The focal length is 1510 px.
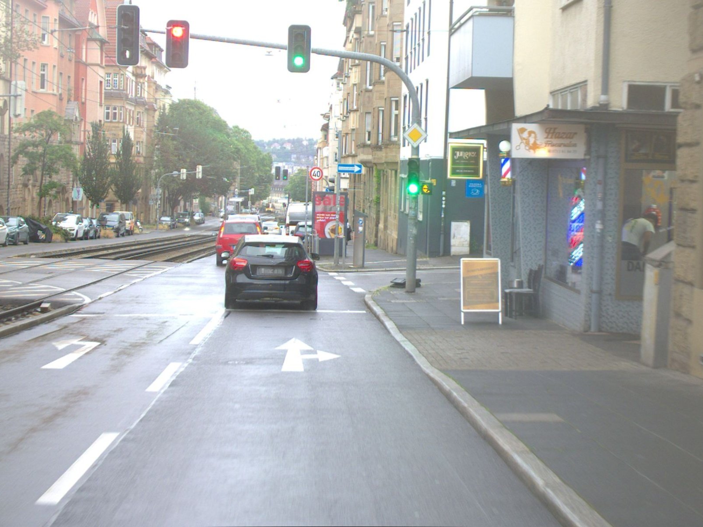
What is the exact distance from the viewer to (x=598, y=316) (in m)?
21.9

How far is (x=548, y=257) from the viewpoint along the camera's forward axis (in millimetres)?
25836

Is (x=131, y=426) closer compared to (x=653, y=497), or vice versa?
(x=653, y=497)

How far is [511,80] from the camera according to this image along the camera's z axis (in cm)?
2629

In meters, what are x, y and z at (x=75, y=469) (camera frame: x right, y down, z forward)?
(-1.82, 1.35, 9.87)

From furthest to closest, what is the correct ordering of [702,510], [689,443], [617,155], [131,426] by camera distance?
[617,155] > [131,426] > [689,443] > [702,510]

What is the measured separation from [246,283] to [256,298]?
0.33m

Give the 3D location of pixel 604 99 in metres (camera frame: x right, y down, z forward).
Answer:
(3.64, -2.34, 21.74)

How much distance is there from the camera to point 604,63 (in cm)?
2173

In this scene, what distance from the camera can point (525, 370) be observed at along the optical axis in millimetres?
17018

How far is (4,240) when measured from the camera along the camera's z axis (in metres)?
68.9

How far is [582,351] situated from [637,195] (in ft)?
10.9

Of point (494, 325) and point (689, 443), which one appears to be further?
point (494, 325)

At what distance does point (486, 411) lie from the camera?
12499mm

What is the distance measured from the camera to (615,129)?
21576mm

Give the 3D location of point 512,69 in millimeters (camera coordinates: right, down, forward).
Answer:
(2764, -3291, 25776)

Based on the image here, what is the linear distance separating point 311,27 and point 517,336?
13.2m

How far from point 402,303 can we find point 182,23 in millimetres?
8213

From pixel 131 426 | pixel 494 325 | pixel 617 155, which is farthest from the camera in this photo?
pixel 494 325

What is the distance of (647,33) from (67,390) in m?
10.7

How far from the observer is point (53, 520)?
8062 millimetres

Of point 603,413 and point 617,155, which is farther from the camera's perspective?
point 617,155

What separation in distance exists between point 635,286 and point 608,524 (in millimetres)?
14555
